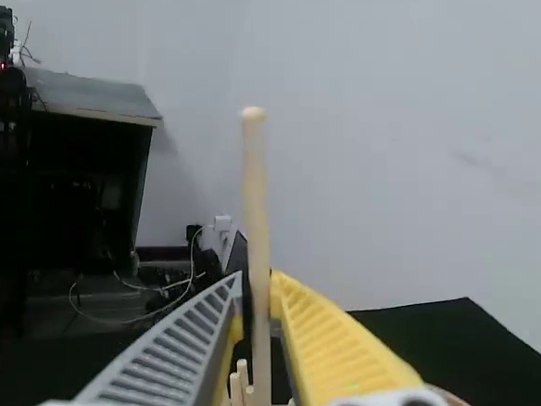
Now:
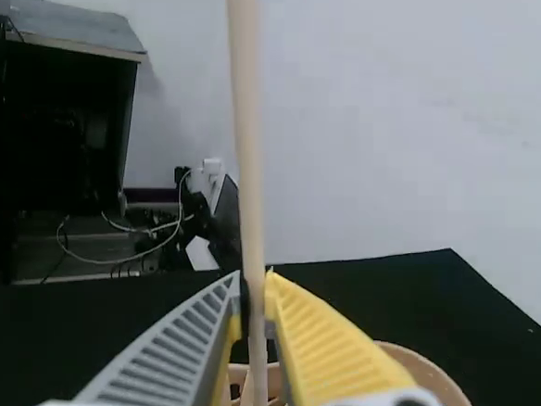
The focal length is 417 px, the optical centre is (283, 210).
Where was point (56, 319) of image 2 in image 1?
[75, 370]
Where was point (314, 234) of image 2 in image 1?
[327, 286]
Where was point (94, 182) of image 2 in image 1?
[107, 242]
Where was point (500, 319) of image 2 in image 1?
[525, 367]
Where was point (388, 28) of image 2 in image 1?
[390, 87]
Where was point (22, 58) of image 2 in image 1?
[44, 126]
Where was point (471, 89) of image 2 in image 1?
[474, 139]
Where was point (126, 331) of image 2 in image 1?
hidden
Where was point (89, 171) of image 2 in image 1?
[103, 231]
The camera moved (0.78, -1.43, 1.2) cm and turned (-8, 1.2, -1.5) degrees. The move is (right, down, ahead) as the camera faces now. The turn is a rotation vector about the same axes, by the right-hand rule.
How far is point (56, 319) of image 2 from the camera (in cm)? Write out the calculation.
Same point in image 1: (75, 370)
Lens distortion: small
Corrected for the turn = (75, 370) rotated by (8, -1.2, 1.5) degrees = (70, 302)
Parallax in y = 302 - 319 = -17 px
Pixels from centre = 302 - 210 = 92 px
Depth = (focal length × move down - pixels from centre × move ahead) / parallax = (417 × (-1.43) - 92 × 1.2) / (-17) = (-596.31 - 110.4) / (-17) = -706.71 / (-17) = 41.6 cm
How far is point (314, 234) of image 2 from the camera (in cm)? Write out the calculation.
Same point in image 1: (327, 286)
Lens distortion: small
Corrected for the turn = (327, 286) rotated by (8, -1.2, 1.5) degrees = (316, 228)
Parallax in y = 228 - 234 = -6 px, too small to triangulate
Depth by eye ≈ 105.5 cm
